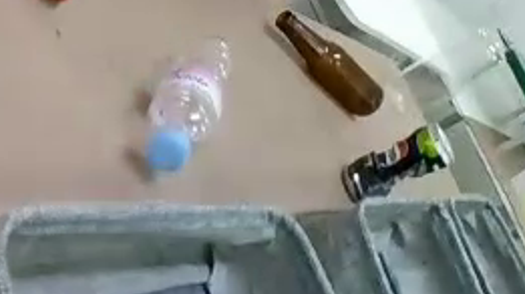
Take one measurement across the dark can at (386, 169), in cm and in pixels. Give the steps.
Real size: about 12.9 cm
Edge pixels: (347, 189), (445, 141)
Apparent size = sqrt((445 - 347)^2 + (189 - 141)^2) = 109 px
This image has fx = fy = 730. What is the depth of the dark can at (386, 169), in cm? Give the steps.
Depth = focal length * real size / apparent size = 730 * 12.9 / 109 = 86.4 cm
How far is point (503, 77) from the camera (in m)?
2.437
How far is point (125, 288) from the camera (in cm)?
45.2
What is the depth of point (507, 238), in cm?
112.1
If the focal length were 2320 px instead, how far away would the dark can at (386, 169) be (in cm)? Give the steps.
Depth = focal length * real size / apparent size = 2320 * 12.9 / 109 = 274.6 cm
